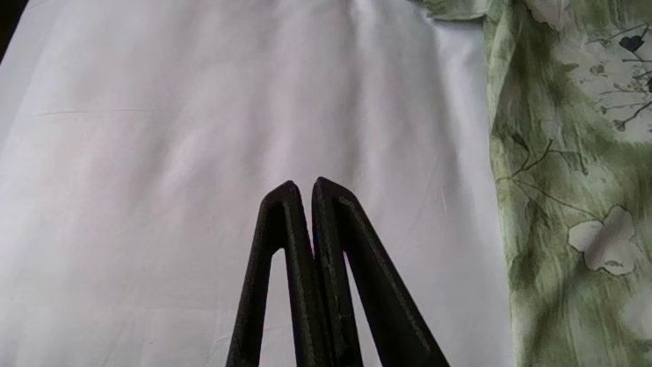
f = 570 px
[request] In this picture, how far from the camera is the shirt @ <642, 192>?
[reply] 14.9 inches.
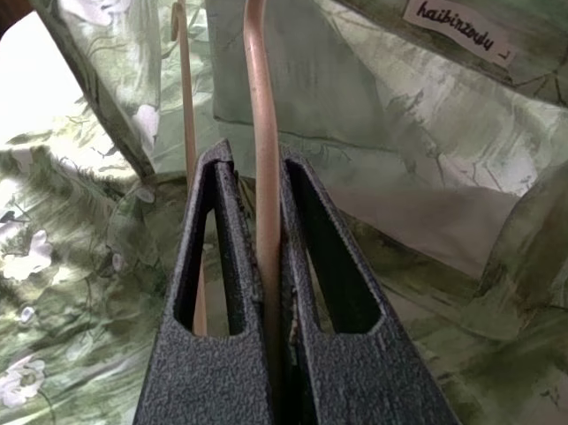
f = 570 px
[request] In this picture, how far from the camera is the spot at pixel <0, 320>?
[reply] 16.6 inches.
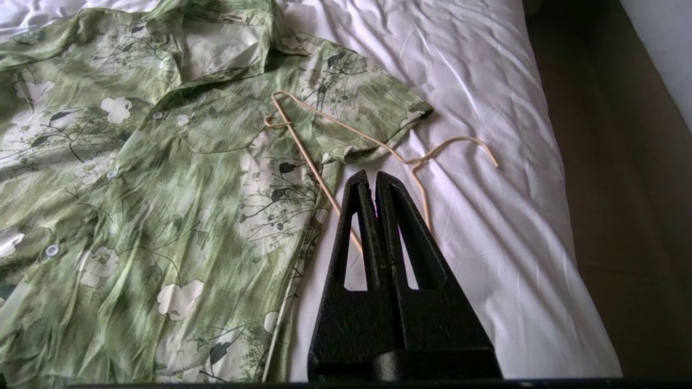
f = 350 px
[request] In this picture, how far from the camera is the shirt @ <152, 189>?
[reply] 16.4 inches.
